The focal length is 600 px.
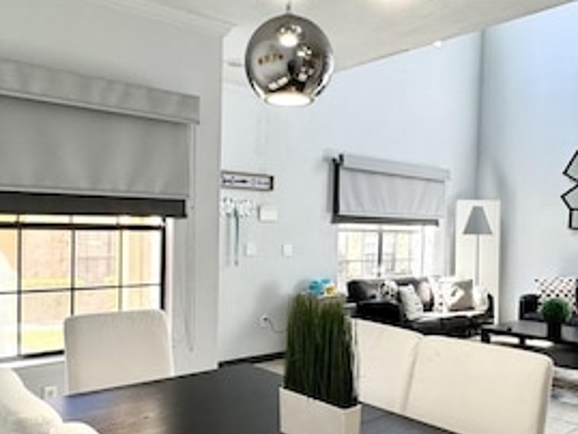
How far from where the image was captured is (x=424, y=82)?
25.0 feet

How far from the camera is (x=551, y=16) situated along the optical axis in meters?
7.72

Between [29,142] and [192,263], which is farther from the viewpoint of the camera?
[192,263]

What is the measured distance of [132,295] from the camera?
11.9 feet

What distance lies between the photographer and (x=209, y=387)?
7.16ft

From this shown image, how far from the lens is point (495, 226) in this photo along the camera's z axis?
25.6 ft

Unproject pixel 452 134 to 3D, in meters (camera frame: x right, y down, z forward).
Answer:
(2.21, -1.10, 8.05)

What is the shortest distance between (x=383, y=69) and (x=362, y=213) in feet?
5.77

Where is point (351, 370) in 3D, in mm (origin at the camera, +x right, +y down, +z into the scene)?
(164, 404, 1535)

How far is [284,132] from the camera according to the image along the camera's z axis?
6.18 metres

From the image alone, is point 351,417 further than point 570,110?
No

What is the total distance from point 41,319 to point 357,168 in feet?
13.8

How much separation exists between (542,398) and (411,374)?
0.48 meters

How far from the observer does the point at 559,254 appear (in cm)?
739

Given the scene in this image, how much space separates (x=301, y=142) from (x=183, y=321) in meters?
3.17

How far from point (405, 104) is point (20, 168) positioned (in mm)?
5341

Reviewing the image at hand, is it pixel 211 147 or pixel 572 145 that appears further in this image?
pixel 572 145

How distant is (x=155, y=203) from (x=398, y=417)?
212 centimetres

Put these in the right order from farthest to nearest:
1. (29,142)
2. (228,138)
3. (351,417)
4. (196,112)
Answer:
(228,138) > (196,112) > (29,142) > (351,417)

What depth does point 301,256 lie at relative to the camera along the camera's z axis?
6.38 m

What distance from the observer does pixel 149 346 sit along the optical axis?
262 centimetres

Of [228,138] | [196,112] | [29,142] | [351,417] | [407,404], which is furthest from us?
[228,138]

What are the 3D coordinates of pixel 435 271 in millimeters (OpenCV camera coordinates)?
(1982, 755, 7981)
